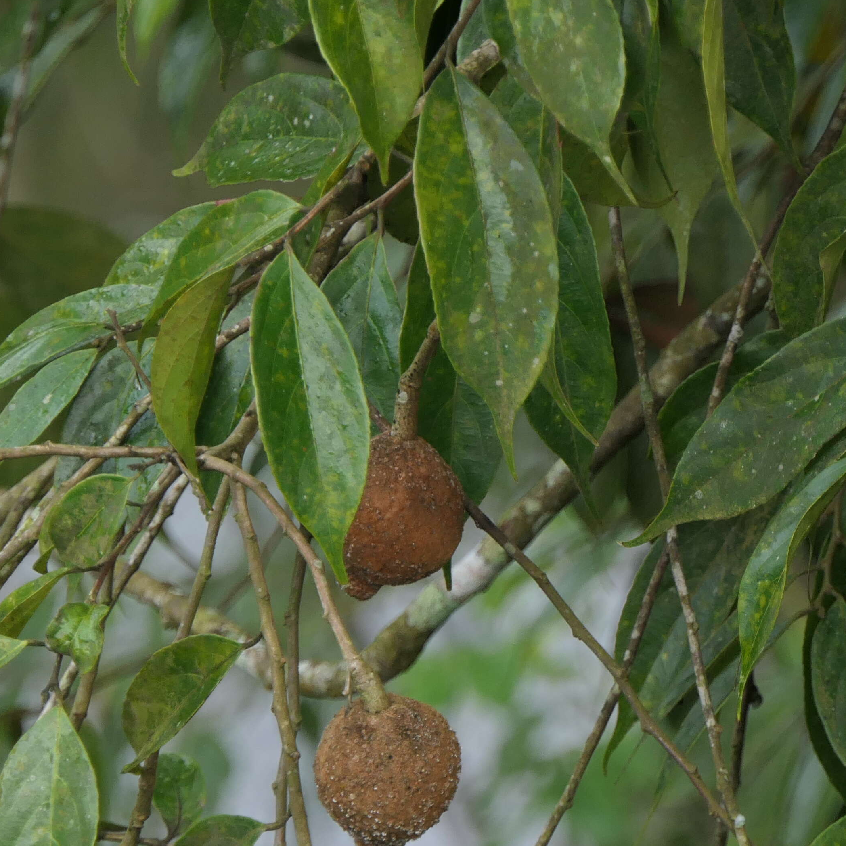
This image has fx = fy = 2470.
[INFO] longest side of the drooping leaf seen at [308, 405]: 8 centimeters
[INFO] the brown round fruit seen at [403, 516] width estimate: 3 centimeters
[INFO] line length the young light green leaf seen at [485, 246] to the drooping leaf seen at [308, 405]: 6 centimeters
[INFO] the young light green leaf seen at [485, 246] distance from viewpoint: 59 centimeters
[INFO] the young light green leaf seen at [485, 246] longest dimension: 9 centimeters
